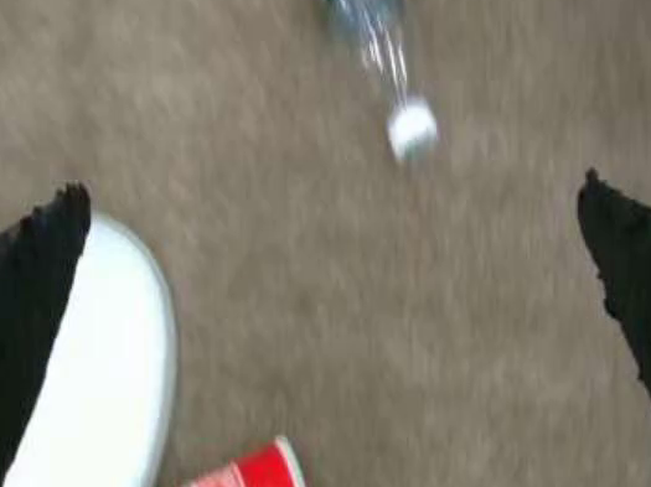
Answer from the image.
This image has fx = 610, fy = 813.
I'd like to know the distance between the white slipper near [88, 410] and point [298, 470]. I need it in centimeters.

about 12.2 cm

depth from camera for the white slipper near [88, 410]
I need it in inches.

about 13.1 in

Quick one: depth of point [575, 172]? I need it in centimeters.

about 44.4 cm

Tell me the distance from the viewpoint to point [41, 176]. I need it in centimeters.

about 41.8 cm

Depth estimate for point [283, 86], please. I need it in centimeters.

about 45.3 cm

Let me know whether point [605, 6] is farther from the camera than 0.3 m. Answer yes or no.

yes

